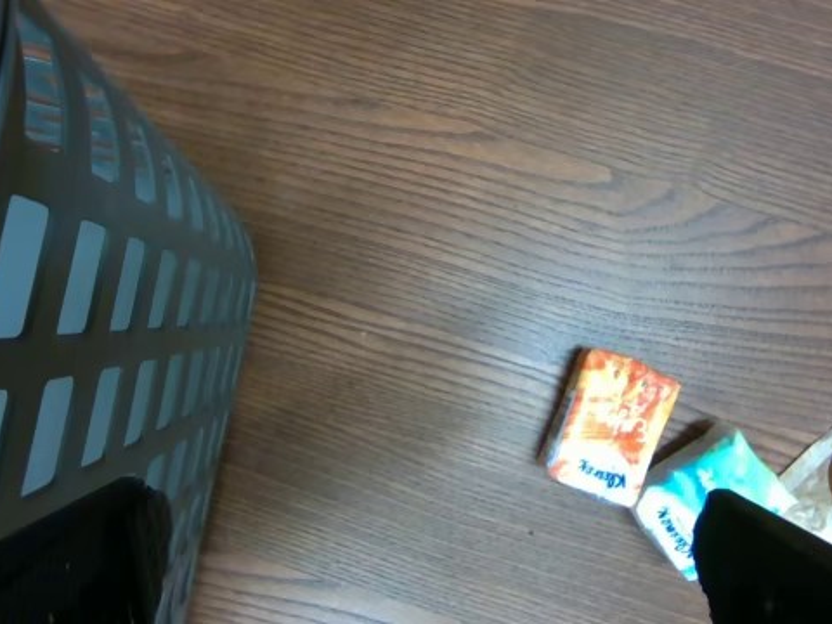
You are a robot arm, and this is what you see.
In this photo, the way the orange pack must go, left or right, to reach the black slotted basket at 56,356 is left.
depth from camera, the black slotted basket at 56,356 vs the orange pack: closer
